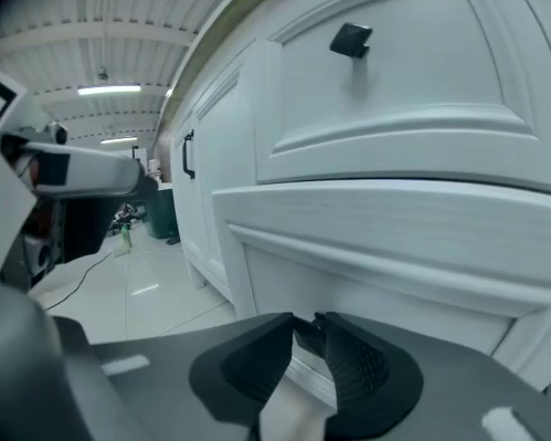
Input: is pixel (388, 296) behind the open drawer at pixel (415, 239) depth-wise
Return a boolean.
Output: True
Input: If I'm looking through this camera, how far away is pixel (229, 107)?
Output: Roughly 24.6 centimeters.
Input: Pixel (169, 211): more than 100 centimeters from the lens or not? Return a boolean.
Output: True
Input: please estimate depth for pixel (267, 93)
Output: Roughly 17.4 centimeters.
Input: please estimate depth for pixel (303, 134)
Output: Roughly 14.7 centimeters.
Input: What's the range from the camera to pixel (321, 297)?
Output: Roughly 15.0 centimeters.
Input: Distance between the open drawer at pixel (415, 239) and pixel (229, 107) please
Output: Roughly 30.3 centimeters.
